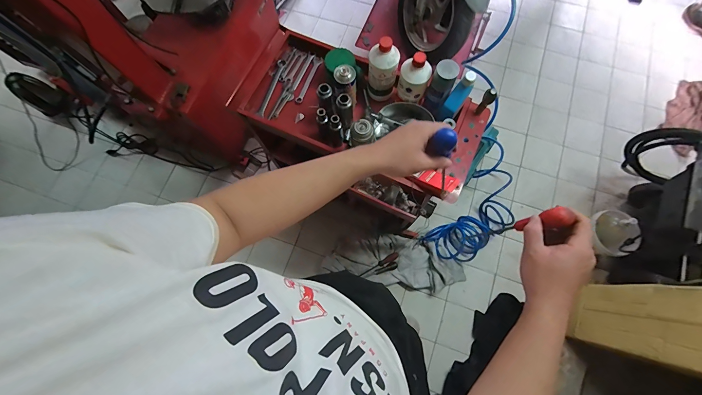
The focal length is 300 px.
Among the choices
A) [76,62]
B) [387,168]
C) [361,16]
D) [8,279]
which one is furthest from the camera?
[361,16]

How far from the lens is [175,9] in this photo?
3.811 ft

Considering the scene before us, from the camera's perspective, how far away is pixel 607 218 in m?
1.40

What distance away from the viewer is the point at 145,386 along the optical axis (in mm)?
172

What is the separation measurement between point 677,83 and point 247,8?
2619mm

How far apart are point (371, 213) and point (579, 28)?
1.99 m

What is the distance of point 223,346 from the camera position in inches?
8.63

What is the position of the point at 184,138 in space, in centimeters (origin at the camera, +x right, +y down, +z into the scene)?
(-91.1, -32.4, 164.4)

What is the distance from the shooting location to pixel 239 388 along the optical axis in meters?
0.20

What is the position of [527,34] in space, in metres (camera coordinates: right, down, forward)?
(1.171, -1.084, 1.990)

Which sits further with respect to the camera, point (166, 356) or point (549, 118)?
point (549, 118)

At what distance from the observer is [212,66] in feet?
3.93

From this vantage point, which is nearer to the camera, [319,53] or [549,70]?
[319,53]

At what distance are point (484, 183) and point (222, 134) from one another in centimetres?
145.3

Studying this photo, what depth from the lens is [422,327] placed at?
58.22 inches

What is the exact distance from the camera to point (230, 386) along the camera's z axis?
0.20 metres

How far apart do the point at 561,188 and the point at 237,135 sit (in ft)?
5.94

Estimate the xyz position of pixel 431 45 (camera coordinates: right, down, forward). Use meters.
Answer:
(0.436, -0.823, 1.623)

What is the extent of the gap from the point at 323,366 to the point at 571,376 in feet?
5.31

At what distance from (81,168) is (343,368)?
224.7 cm

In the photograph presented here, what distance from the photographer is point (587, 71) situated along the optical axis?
76.31 inches

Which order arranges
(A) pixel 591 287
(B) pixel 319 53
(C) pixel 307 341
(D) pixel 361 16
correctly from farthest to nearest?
(D) pixel 361 16 > (A) pixel 591 287 > (B) pixel 319 53 > (C) pixel 307 341

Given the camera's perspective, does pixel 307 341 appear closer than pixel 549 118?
Yes
